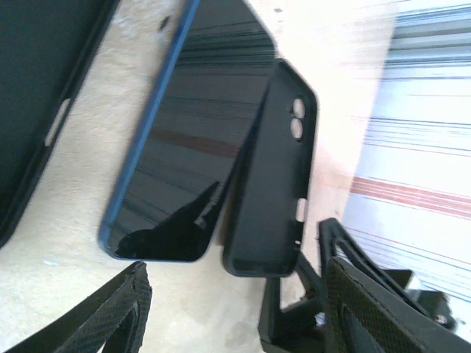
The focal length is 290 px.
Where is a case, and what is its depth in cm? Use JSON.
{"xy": [268, 184], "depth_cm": 22.3}
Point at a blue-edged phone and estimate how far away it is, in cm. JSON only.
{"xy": [192, 140], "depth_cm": 15.1}
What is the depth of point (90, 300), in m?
0.07
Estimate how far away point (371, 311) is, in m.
0.07
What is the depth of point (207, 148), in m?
0.16
